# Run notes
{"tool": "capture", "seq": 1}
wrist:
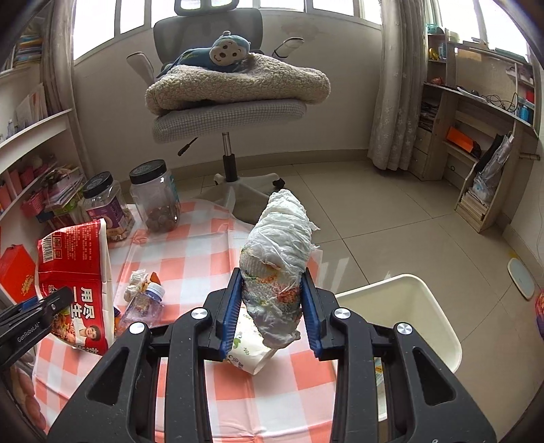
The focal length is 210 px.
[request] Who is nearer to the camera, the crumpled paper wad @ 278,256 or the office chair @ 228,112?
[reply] crumpled paper wad
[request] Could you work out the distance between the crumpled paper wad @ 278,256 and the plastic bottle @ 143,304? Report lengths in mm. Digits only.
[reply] 278
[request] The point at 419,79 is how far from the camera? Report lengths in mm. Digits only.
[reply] 830
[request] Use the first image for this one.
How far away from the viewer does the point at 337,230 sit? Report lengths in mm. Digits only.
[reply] 848
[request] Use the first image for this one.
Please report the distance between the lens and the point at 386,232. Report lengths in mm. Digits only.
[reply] 820
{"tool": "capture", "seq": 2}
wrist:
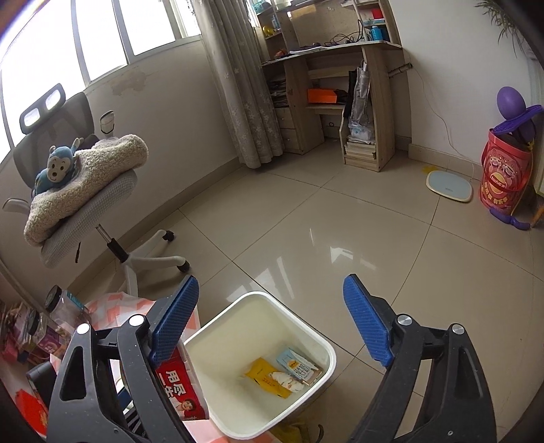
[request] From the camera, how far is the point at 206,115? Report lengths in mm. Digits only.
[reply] 1260
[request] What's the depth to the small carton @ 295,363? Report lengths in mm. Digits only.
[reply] 447
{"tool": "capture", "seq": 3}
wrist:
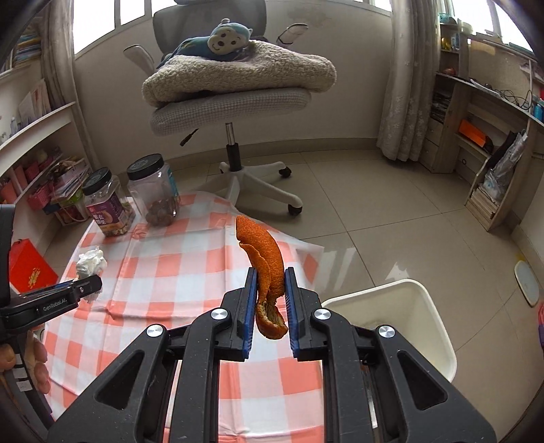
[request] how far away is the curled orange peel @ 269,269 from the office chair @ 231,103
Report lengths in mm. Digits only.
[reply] 464
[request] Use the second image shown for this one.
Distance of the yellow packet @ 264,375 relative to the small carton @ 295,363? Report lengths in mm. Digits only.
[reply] 88
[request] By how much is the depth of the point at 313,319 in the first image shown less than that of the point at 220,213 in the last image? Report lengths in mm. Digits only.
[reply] 404
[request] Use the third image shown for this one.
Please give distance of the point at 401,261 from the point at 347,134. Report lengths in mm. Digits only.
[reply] 982
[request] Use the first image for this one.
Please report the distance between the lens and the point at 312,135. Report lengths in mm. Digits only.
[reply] 1301
